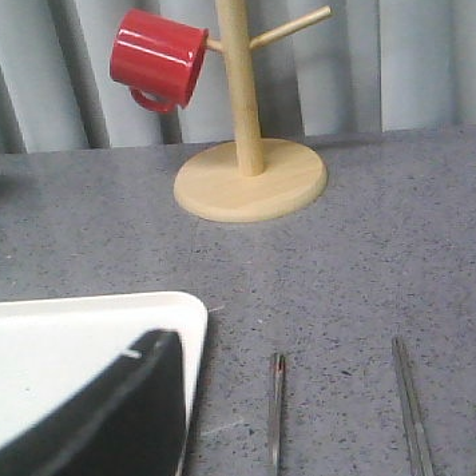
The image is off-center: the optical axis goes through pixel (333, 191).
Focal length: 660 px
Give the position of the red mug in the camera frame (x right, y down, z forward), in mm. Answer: (-146, -115, 548)
